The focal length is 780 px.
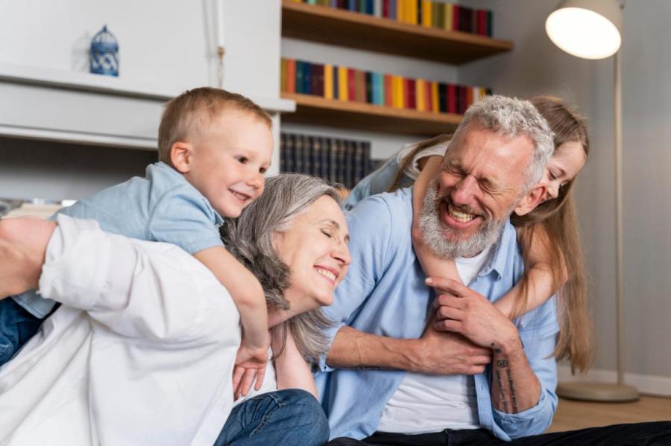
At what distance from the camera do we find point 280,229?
1.28 m

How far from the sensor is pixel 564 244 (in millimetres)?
1847

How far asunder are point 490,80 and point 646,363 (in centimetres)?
191

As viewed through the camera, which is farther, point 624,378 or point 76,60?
point 624,378

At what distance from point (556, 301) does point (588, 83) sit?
2645 millimetres

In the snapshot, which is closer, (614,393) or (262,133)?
(262,133)

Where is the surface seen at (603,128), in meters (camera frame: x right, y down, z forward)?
(1.39, -0.49, 4.06)

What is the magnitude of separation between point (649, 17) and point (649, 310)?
1.43m

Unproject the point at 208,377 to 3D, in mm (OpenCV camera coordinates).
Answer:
(-161, 197, 992)

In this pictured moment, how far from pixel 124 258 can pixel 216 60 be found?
252 centimetres

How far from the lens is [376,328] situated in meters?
1.63

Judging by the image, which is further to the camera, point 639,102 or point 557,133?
point 639,102

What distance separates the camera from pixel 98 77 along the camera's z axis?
2.89 metres

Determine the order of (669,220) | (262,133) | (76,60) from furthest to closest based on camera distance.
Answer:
(669,220), (76,60), (262,133)

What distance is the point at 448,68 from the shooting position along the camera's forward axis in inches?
194

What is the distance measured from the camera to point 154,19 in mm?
3182

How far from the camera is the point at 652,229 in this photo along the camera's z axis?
149 inches

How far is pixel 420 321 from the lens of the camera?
64.1 inches

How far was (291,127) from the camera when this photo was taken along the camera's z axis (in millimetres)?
4328

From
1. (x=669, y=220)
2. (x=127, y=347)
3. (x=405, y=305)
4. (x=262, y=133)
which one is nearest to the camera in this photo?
(x=127, y=347)

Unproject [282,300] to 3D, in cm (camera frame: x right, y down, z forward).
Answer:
(-8, 12, 125)

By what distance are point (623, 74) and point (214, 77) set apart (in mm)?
2076

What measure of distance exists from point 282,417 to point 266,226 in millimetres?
308
